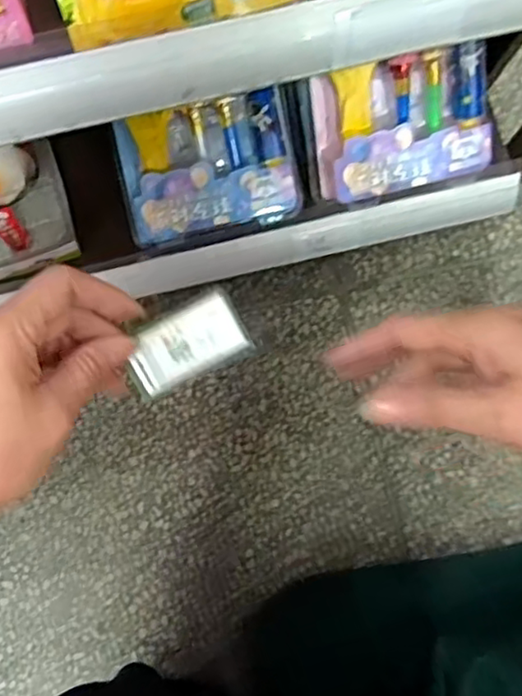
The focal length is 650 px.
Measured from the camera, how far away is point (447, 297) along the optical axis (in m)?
0.69

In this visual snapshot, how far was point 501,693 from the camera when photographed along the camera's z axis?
1.338 feet

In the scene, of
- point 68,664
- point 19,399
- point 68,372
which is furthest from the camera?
point 68,664

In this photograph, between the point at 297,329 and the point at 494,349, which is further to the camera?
the point at 297,329

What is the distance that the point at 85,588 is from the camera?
24.21 inches

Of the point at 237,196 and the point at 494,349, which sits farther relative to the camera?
the point at 237,196

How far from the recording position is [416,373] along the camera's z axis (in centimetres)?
36.4

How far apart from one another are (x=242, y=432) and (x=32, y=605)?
0.26m

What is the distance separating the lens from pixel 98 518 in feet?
2.06

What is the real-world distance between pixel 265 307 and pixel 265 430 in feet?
0.41

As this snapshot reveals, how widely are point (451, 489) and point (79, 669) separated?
0.40 meters

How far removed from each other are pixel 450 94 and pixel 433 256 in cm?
19.5

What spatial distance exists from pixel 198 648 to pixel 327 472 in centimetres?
20.9

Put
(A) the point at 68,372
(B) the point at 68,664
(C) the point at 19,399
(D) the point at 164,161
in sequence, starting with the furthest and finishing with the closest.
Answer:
(B) the point at 68,664 → (D) the point at 164,161 → (A) the point at 68,372 → (C) the point at 19,399

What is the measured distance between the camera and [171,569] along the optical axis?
0.63 meters

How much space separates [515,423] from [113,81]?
266 millimetres

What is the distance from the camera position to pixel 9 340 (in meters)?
0.27

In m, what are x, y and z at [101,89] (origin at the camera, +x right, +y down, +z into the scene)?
(-0.089, -0.143, 0.350)

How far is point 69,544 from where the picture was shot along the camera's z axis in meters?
0.62

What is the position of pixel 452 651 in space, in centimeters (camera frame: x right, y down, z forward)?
(12.9, 20.8, 46.3)

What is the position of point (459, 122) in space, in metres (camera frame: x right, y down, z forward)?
(0.159, -0.184, 0.548)

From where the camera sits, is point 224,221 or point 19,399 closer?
point 19,399

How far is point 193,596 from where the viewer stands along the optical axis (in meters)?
0.62
